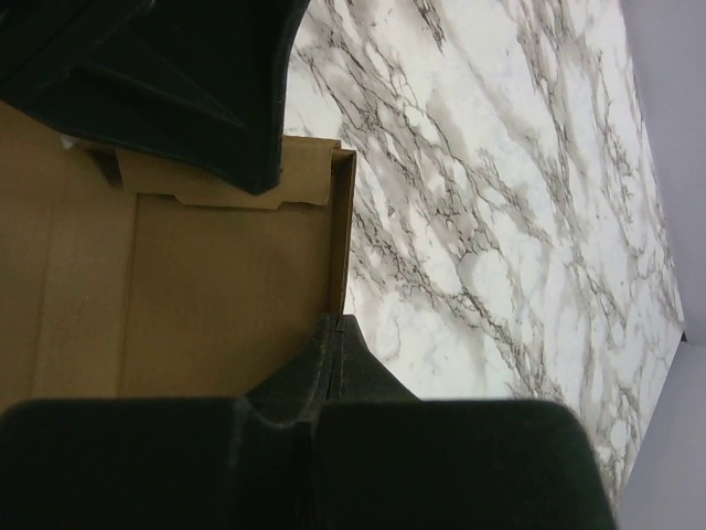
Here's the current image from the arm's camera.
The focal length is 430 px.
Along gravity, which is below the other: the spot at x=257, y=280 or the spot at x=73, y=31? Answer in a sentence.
The one that's lower is the spot at x=257, y=280.
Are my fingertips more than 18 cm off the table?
No
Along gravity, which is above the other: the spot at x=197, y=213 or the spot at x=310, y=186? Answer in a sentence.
The one that's higher is the spot at x=310, y=186.
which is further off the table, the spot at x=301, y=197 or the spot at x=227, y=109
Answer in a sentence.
The one that's higher is the spot at x=227, y=109.
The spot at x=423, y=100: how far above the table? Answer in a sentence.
The spot at x=423, y=100 is 0.0 cm above the table.
